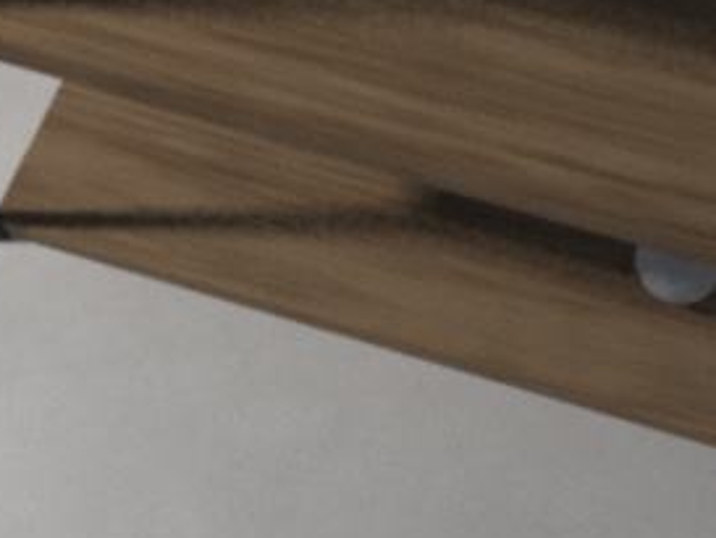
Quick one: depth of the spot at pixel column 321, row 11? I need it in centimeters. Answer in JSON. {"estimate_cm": 62.0}
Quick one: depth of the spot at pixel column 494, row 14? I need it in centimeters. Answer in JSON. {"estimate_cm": 61.2}
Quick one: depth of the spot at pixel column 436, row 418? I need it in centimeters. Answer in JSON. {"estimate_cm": 77.1}
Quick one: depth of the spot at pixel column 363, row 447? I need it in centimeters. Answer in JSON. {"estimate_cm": 76.9}
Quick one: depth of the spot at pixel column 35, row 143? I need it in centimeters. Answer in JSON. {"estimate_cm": 83.0}
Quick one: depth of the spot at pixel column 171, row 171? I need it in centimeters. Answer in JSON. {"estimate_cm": 81.6}
